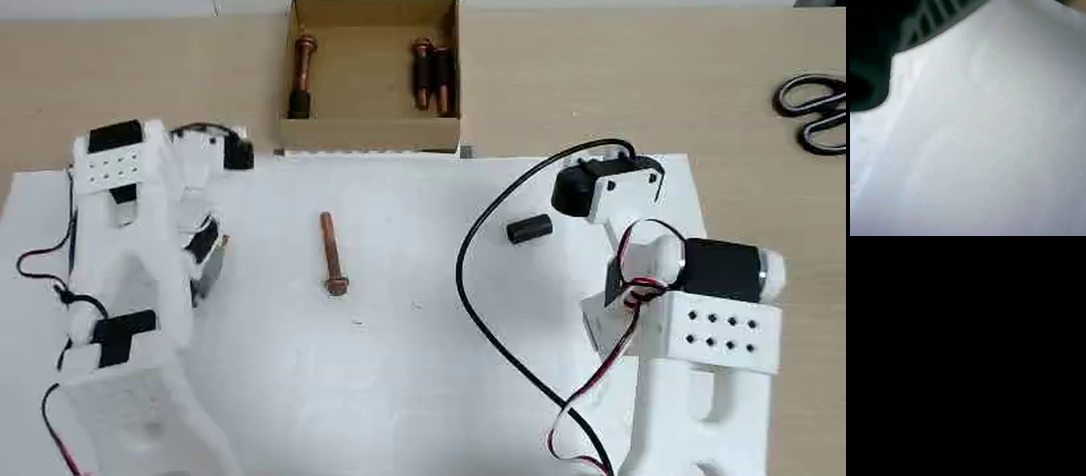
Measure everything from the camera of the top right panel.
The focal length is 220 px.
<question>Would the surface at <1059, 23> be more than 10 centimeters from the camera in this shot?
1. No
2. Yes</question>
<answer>2. Yes</answer>
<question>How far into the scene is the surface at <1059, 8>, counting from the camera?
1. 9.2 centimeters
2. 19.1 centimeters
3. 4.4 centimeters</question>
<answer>2. 19.1 centimeters</answer>
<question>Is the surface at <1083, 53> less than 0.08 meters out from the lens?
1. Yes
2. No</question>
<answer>2. No</answer>
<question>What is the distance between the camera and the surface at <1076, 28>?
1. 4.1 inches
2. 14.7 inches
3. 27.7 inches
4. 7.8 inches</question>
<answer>4. 7.8 inches</answer>
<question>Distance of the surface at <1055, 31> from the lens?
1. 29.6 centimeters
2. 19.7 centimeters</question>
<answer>2. 19.7 centimeters</answer>
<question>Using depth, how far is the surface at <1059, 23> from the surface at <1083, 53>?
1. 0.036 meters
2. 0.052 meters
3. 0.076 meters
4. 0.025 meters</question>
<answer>1. 0.036 meters</answer>
